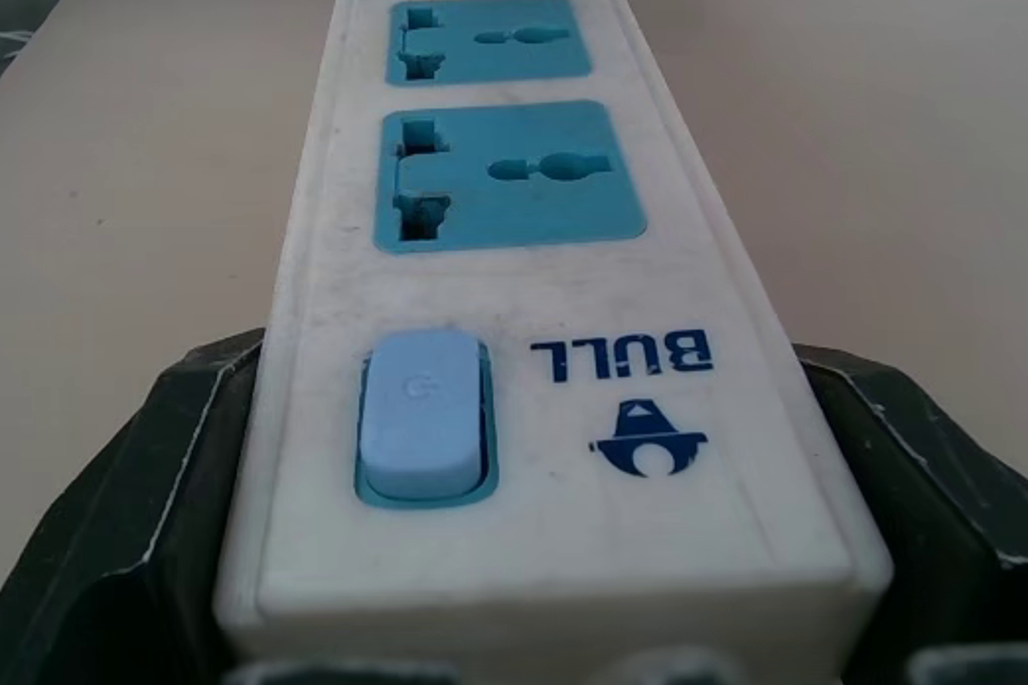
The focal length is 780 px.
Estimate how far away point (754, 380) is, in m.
0.073
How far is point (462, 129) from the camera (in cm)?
11.1
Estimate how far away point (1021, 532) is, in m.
0.058
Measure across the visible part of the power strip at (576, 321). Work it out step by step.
True size: about 5.7 cm
Endpoints: (280, 263), (797, 365)
Apparent size = sqrt((797 - 280)^2 + (365 - 263)^2) = 527 px
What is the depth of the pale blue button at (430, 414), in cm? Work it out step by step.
True size: about 1.0 cm
Endpoints: (364, 414), (480, 414)
Apparent size = 480 - 364 = 116 px
Distance from the camera = focal length * true size / apparent size = 780 * 1.0 / 116 = 6.7 cm
